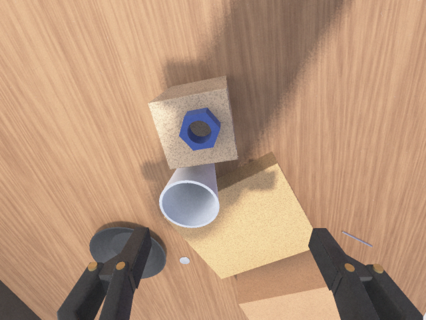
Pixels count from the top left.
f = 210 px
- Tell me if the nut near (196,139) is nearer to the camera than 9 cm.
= No.
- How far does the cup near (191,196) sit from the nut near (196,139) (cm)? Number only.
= 11.7
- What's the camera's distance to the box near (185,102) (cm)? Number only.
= 18.7
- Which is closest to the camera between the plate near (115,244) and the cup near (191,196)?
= cup
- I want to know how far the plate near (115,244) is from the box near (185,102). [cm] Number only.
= 35.3
